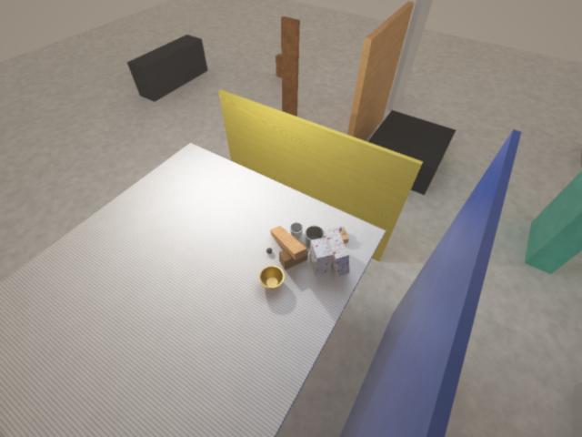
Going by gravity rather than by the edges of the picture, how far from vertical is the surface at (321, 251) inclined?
Approximately 88 deg.
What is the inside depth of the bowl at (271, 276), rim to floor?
Approximately 0.05 metres.
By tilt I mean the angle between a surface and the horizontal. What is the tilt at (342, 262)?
Approximately 90 deg.
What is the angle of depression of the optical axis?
Approximately 51 deg.
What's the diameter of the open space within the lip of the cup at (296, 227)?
Approximately 0.05 metres.
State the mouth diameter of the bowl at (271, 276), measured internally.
Approximately 0.08 metres.
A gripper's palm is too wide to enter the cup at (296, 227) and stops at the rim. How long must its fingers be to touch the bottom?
Approximately 0.05 metres.
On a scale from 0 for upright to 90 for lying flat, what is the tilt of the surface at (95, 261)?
Approximately 90 deg.
